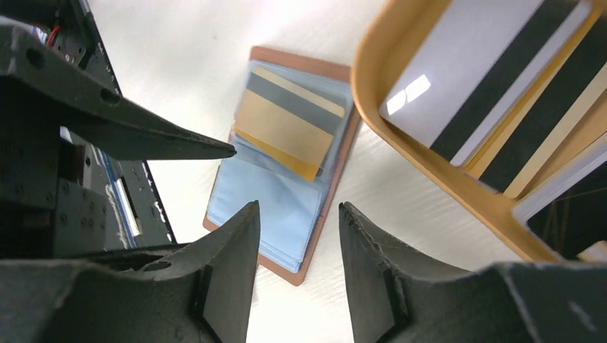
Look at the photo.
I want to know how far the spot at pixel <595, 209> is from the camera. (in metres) 0.133 m
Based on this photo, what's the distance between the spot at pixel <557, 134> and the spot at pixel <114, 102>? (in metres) 0.206 m
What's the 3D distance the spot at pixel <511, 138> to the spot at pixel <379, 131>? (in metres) 0.063 m
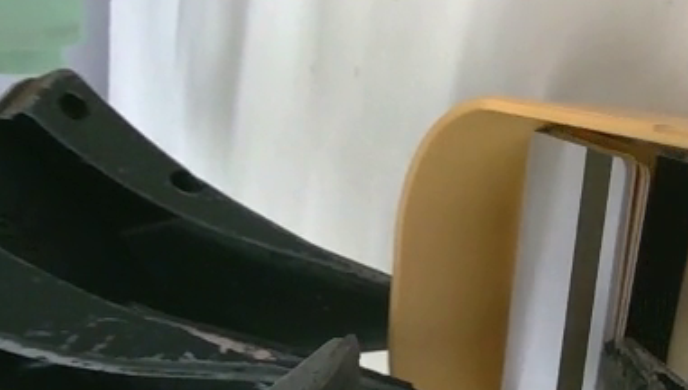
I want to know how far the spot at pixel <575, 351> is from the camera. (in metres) 0.156 m
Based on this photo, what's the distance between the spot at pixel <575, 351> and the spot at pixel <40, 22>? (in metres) 0.433 m
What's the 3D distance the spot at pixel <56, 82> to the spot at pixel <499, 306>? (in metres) 0.124 m
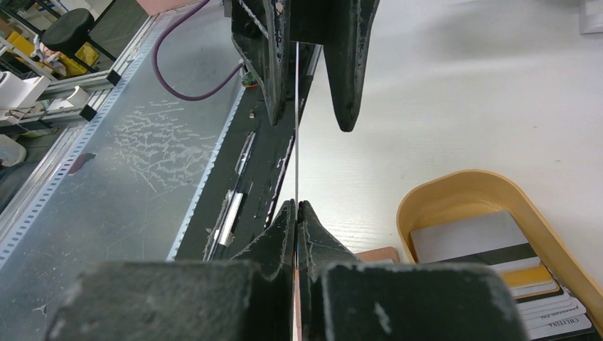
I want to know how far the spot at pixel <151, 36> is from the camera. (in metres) 0.790 m
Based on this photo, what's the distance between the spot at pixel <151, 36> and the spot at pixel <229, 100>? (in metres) 0.447 m
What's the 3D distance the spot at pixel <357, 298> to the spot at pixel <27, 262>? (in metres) 0.640 m
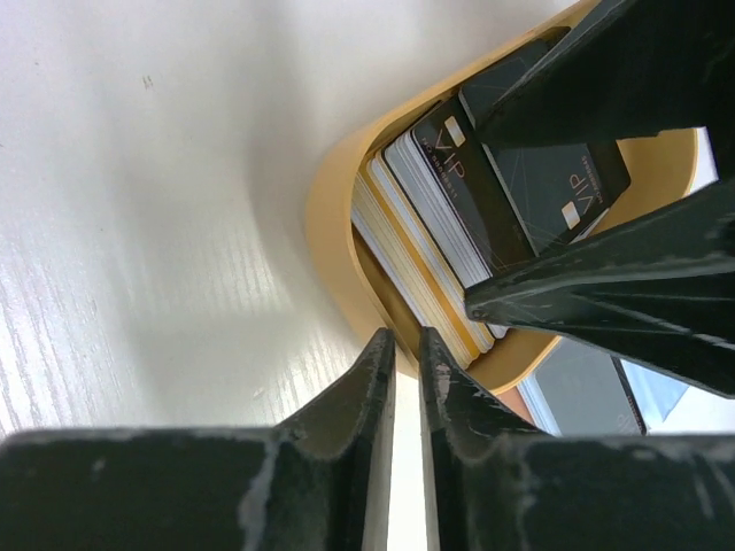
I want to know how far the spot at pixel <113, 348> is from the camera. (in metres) 0.155 m
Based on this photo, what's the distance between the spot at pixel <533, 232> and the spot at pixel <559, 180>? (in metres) 0.028 m
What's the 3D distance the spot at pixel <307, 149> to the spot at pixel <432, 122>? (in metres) 0.046 m
